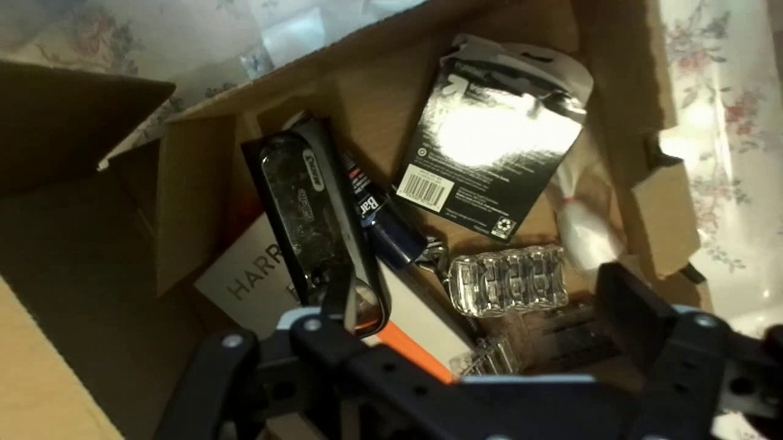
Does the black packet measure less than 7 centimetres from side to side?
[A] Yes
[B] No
B
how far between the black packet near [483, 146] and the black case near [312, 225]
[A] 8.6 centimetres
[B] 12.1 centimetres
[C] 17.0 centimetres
B
